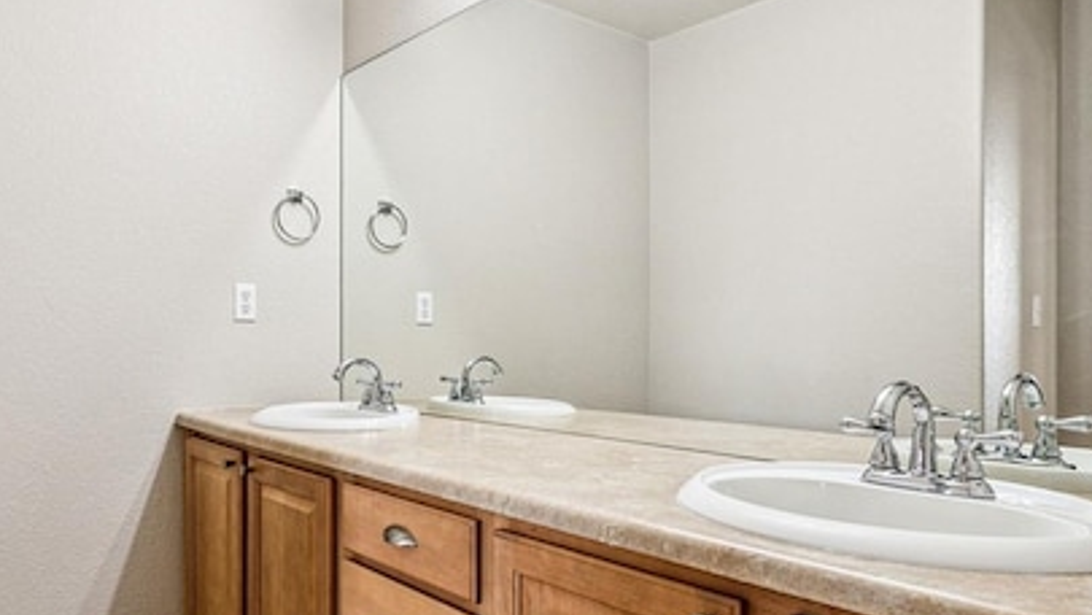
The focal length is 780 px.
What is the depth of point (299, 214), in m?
2.523
